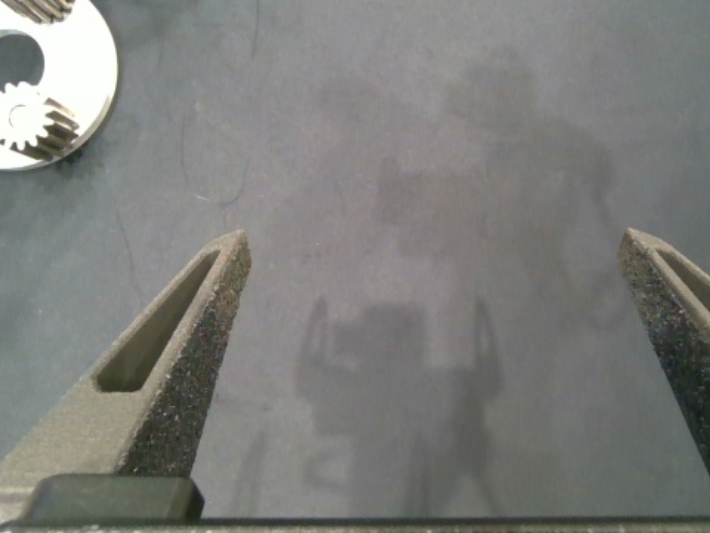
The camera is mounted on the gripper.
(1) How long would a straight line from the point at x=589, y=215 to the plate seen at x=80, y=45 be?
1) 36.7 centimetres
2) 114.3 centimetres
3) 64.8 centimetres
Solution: 1
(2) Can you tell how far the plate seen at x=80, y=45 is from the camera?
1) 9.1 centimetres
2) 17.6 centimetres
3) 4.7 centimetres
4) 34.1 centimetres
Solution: 4
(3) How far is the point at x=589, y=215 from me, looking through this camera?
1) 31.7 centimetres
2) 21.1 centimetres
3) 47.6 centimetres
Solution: 1
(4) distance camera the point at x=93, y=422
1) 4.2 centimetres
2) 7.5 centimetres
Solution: 2
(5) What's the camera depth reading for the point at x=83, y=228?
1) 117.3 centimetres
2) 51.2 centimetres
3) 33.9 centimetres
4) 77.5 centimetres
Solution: 3
